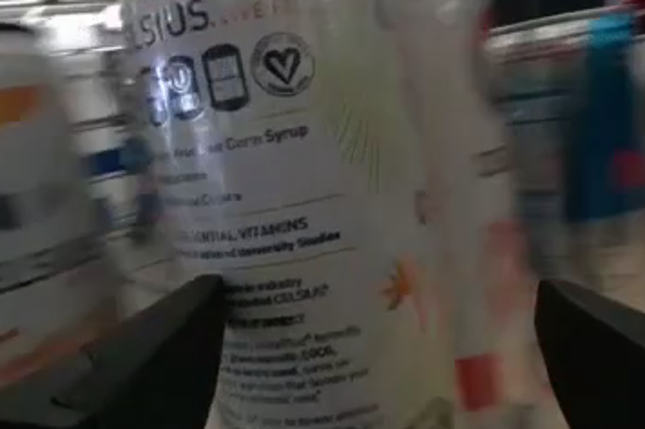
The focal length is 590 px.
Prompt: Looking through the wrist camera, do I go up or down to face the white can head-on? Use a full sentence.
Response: To be aimed dead at the white can, I should move in my camera view up.

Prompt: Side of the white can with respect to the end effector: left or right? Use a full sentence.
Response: The lateral correction needed for the white can is to the left.

